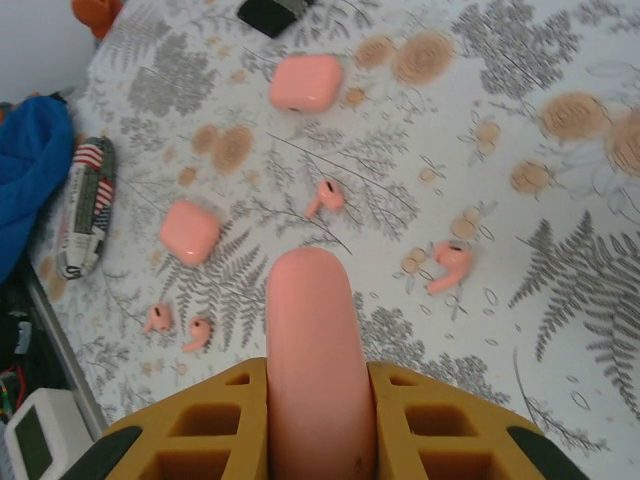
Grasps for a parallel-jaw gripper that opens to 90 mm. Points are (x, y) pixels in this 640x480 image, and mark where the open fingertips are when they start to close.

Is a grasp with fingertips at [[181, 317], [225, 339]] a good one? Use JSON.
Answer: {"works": true}

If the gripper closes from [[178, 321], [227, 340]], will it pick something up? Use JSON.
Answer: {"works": true}

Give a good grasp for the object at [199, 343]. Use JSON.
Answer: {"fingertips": [[184, 327], [217, 341]]}

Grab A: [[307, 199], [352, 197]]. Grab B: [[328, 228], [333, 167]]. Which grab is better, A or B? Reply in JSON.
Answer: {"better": "B", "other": "slips"}

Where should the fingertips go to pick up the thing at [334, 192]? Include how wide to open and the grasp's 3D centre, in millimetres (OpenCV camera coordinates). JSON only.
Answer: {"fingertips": [[326, 175], [332, 222]], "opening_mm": 37, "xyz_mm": [6, -28, 275]}

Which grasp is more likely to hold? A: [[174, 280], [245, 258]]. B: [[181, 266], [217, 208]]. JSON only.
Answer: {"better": "B", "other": "slips"}

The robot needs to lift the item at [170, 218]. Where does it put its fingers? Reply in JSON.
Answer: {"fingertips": [[177, 267], [210, 199]]}

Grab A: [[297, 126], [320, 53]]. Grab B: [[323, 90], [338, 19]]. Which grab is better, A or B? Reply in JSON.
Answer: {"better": "A", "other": "finger_hits_object"}

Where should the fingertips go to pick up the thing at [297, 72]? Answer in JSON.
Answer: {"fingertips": [[294, 133], [322, 46]]}

